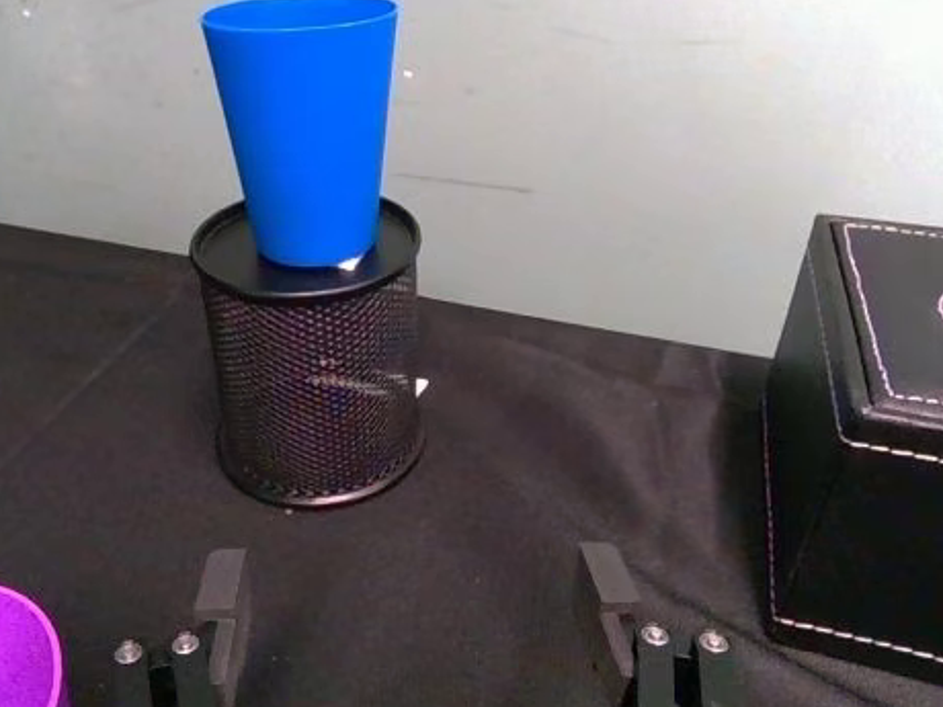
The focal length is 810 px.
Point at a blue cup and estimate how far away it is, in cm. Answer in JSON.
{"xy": [302, 62], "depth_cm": 23.5}
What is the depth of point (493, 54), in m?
0.63
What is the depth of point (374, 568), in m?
0.29
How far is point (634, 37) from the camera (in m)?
0.58
